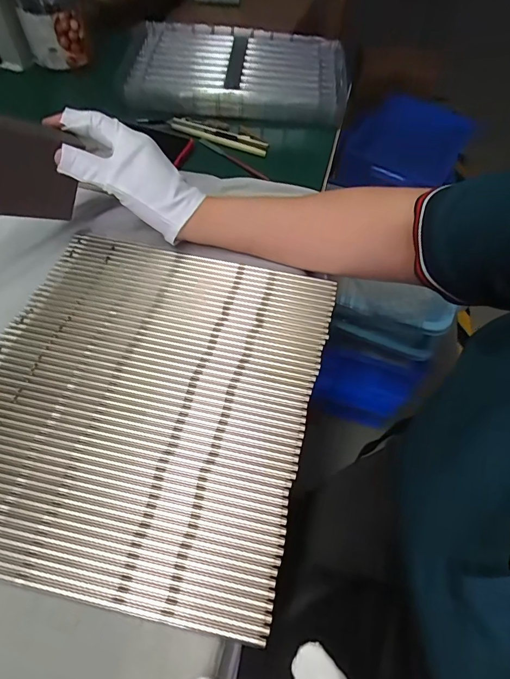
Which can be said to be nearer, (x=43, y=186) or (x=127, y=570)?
(x=127, y=570)

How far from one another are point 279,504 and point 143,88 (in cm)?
47.9

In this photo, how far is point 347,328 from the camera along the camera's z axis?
2.583 feet

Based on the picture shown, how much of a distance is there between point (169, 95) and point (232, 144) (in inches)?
3.81

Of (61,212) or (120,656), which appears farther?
(61,212)

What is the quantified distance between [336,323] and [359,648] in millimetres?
554

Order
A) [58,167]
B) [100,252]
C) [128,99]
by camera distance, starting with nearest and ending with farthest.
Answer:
[58,167], [100,252], [128,99]

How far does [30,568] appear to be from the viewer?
0.250m

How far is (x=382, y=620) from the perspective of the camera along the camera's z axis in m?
0.313

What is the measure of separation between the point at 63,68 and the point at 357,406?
0.883 metres

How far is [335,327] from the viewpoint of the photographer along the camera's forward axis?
0.797 metres

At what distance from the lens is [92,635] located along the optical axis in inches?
9.29

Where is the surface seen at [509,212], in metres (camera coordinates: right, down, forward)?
(0.151, -0.075, 0.242)

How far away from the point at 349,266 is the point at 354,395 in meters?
0.679

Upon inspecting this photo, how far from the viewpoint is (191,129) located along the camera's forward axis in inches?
19.06

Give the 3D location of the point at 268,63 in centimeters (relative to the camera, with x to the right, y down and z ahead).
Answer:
(1.8, -35.7, 52.7)

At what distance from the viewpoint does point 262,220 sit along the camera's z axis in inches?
14.21

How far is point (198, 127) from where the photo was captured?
487 millimetres

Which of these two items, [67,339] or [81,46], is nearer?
[67,339]

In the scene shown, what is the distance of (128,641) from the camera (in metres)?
0.236

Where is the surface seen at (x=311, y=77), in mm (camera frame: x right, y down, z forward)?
(72, -332, 517)

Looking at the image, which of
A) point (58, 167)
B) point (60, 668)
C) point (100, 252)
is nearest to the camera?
point (60, 668)

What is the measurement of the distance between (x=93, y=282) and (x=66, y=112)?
137mm
